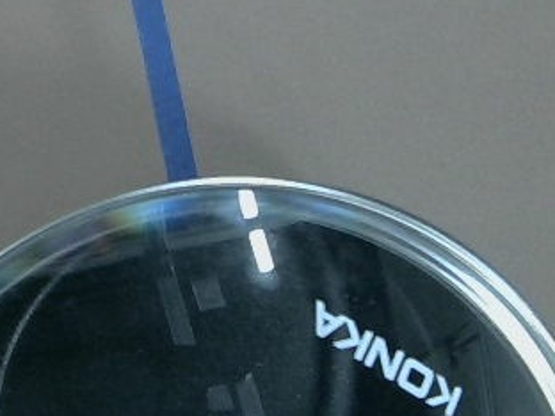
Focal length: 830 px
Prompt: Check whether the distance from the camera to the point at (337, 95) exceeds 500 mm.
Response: No.

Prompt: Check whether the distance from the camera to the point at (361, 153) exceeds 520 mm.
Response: No.

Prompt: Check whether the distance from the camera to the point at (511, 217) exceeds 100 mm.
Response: Yes.

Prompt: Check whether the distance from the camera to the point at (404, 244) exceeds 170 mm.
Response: Yes.

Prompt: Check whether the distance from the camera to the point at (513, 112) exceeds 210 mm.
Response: Yes.

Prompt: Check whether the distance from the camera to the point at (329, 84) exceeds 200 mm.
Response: Yes.

